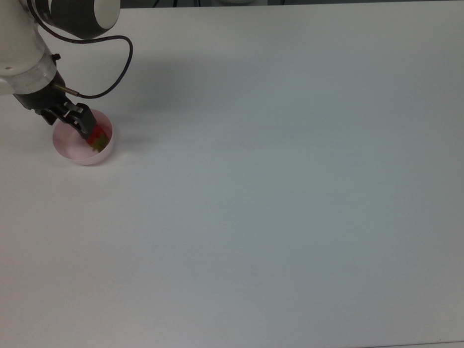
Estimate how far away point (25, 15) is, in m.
0.59
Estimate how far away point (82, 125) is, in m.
0.76
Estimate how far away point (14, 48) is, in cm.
58.3
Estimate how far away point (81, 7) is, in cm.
57.2
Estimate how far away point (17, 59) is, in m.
0.60
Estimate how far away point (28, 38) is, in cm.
59.8
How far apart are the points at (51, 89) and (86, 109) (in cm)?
6.7
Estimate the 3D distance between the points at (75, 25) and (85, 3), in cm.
3.6
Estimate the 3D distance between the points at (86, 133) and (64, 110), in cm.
8.2
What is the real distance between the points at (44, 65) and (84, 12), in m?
0.12
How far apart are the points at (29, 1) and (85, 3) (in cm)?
8.1
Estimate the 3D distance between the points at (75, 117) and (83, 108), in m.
0.02
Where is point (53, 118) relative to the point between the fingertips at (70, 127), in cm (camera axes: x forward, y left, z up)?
-0.1, 3.1, 1.6
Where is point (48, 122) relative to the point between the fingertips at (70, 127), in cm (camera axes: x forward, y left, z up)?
-0.8, 3.6, 0.8
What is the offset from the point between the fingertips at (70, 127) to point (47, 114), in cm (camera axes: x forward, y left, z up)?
-2.0, 3.2, 2.2
